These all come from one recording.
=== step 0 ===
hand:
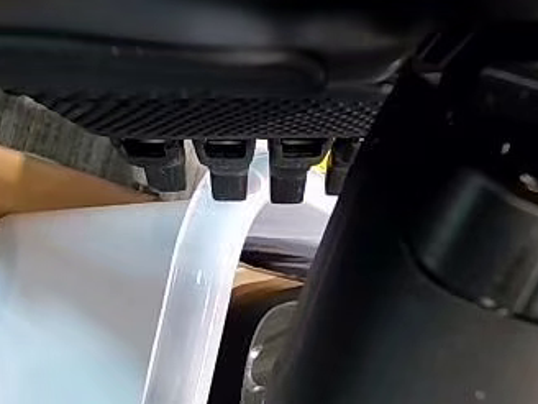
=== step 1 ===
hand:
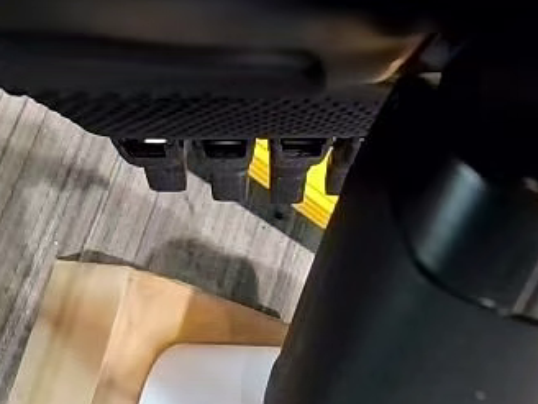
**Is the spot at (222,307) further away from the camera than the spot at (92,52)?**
Yes.

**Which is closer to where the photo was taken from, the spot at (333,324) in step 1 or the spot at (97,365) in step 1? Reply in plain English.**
It looks like the spot at (333,324) in step 1 is nearer.

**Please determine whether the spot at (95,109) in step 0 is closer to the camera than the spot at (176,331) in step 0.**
Yes.

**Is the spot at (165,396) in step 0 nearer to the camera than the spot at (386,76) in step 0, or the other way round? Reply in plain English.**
The spot at (386,76) in step 0, it seems.

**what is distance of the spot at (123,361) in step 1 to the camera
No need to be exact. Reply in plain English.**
It's roughly 44 centimeters from the lens.

